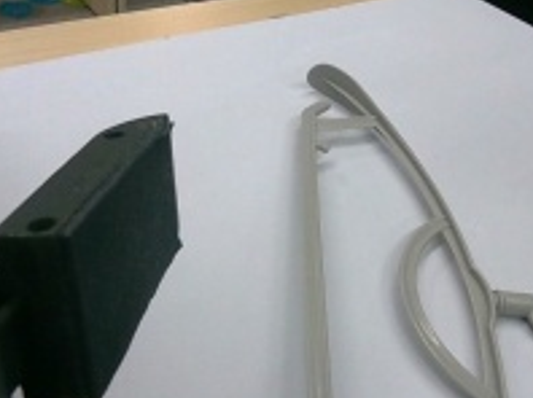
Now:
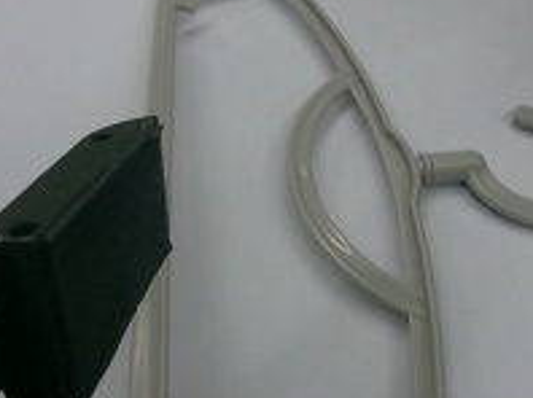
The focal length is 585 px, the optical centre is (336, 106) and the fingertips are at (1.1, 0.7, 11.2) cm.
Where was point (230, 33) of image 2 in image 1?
[349, 172]
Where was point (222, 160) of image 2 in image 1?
[348, 269]
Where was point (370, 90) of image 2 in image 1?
[458, 234]
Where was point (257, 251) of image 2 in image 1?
[375, 341]
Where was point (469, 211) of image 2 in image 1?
[529, 341]
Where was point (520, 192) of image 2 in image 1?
out of view
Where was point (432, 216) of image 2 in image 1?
[502, 339]
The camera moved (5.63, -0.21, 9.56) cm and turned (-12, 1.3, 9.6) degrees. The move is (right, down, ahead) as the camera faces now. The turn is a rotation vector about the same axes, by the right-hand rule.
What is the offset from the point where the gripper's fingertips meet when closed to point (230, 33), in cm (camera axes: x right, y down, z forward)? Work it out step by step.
Match in image 1: (349, 172)
Lens distortion: small
Corrected for the turn = (349, 172) rotated by (12, -1.3, -9.6) degrees = (336, 48)
Disparity in x = 336 - 230 = 106 px
Pixels from centre = 336 - 336 = 0 px
Depth = (focal length × move right - pixels from centre × move ahead) / disparity = (585 × 5.63 - 0 × 9.56) / 106 = (3293.55 - 0) / 106 = 3293.55 / 106 = 31.1 cm
Right of the camera = (x - centre x) × depth / focal length = (230 - 336) × 31.1 / 585 = -5.6 cm
Down from the camera = (y - centre y) × depth / focal length = (33 - 106) × 31.1 / 585 = -3.9 cm
Offset = (right, down, depth) - fingertips = (-5.6, -3.9, 31.1) - (1.1, 0.7, 11.2) = (-6.7, -4.6, 19.9) cm
Would closing now pinch that exact spot? no
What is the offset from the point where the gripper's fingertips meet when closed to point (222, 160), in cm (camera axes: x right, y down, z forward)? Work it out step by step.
Match in image 1: (348, 269)
Lens distortion: small
Corrected for the turn = (348, 269) rotated by (12, -1.3, -9.6) degrees = (351, 140)
Disparity in x = 351 - 222 = 129 px
Pixels from centre = 351 - 336 = 15 px
Depth = (focal length × move right - pixels from centre × move ahead) / disparity = (585 × 5.63 - 15 × 9.56) / 129 = (3293.55 - 143.4) / 129 = 3150.15 / 129 = 24.4 cm
Right of the camera = (x - centre x) × depth / focal length = (222 - 336) × 24.4 / 585 = -4.8 cm
Down from the camera = (y - centre y) × depth / focal length = (160 - 106) × 24.4 / 585 = 2.3 cm
Offset = (right, down, depth) - fingertips = (-4.8, 2.3, 24.4) - (1.1, 0.7, 11.2) = (-5.9, 1.6, 13.2) cm
Would closing now pinch that exact spot? no
